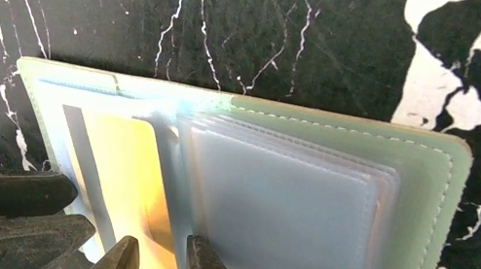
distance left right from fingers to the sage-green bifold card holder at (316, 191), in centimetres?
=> 4.4cm to the right.
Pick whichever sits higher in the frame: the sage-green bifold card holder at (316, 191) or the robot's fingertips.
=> The sage-green bifold card holder at (316, 191).
